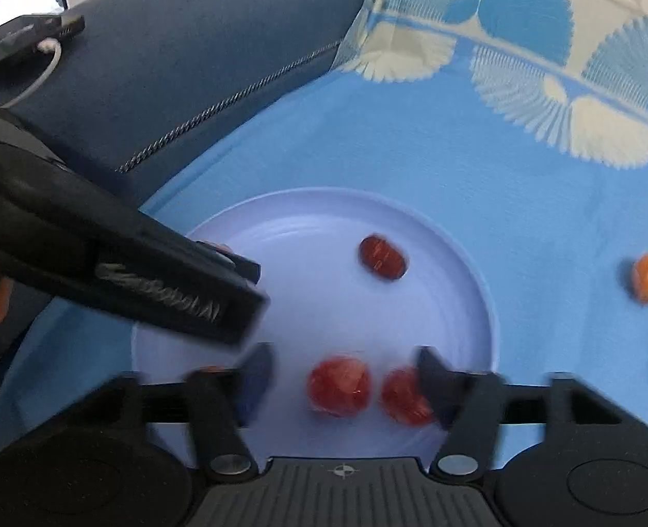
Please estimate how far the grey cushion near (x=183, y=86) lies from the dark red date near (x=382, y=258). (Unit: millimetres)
218
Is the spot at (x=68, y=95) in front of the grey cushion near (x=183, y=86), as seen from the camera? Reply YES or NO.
YES.
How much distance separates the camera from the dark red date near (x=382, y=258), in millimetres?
238
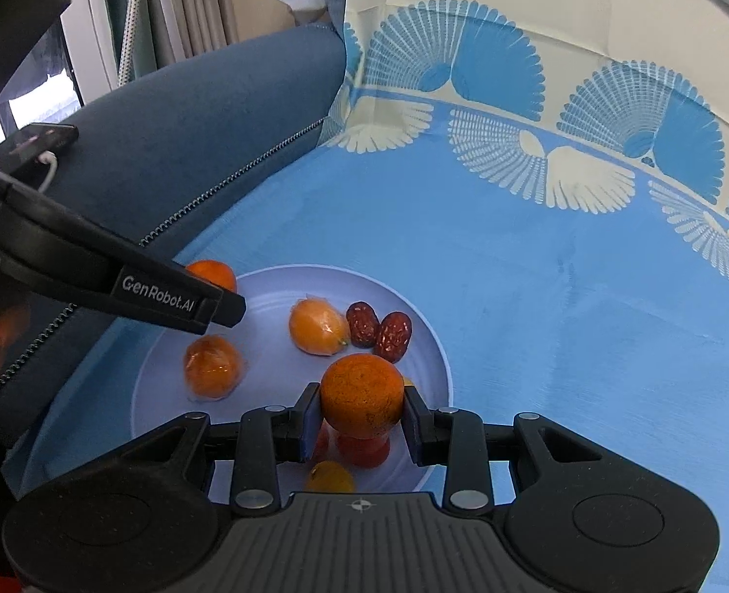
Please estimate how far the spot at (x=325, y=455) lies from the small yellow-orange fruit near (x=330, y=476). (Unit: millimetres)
18
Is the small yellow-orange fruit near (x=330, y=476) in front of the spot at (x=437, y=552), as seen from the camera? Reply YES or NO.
NO.
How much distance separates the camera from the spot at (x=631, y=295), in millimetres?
269
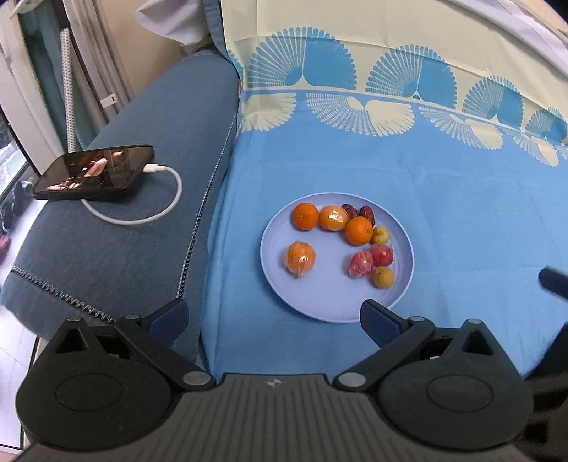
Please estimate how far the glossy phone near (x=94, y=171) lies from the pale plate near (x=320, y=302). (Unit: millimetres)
303
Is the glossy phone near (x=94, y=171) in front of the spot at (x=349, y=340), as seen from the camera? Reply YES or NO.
YES.
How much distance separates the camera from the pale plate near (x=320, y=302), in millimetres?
310
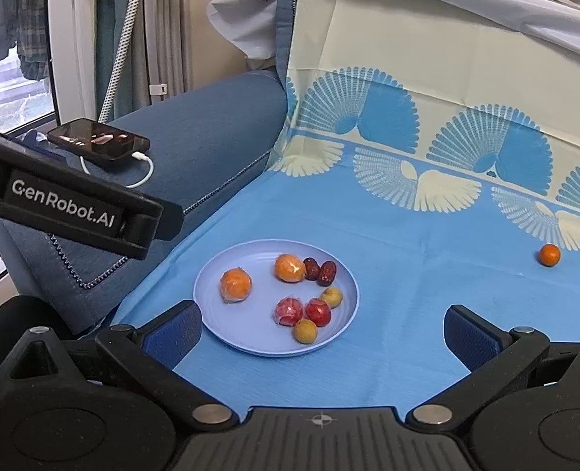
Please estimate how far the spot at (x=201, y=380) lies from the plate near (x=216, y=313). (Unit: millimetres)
96
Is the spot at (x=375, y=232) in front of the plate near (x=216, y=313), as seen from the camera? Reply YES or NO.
NO.
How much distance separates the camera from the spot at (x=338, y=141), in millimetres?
796
